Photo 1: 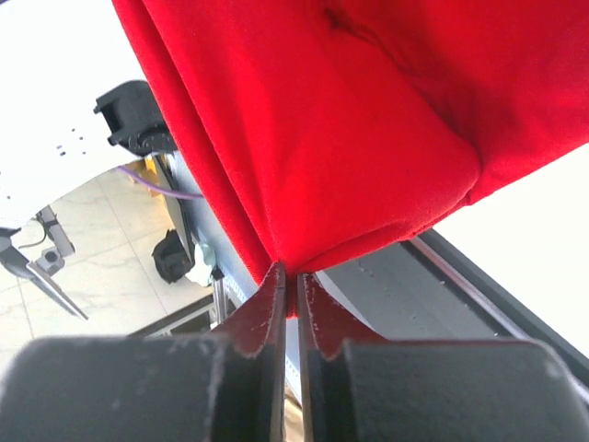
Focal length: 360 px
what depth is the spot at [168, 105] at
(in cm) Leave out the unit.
16.1
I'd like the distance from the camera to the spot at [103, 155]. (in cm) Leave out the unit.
45.2
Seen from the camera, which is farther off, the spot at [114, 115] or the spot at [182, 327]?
spot at [182, 327]
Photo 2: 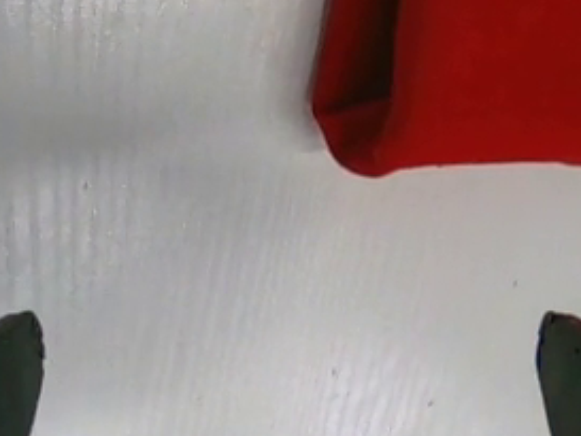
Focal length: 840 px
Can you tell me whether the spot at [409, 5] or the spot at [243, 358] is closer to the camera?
spot at [409, 5]
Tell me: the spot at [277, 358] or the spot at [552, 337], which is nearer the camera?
spot at [552, 337]
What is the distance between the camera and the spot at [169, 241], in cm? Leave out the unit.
17.7
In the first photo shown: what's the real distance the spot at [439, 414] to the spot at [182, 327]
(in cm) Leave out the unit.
288.2
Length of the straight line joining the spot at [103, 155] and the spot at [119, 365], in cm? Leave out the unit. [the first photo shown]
48.7
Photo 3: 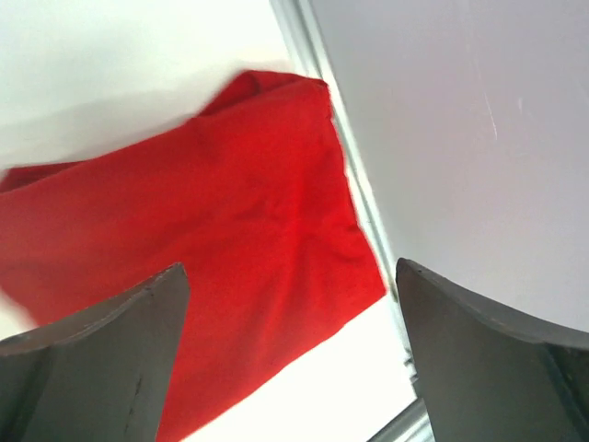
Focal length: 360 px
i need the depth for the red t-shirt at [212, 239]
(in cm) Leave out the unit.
28.9
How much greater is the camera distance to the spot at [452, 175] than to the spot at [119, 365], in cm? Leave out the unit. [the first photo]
14.2
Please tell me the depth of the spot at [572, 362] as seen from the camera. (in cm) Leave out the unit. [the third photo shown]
5.5
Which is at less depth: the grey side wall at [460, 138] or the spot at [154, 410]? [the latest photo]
spot at [154, 410]
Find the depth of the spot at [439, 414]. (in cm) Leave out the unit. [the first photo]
3.0
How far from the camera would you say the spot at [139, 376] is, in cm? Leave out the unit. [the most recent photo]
10.2
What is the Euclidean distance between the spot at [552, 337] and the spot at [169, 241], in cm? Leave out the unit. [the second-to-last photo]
8.0
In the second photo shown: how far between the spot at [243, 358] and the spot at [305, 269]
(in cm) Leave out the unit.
2.6
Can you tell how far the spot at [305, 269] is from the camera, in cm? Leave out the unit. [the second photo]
20.3
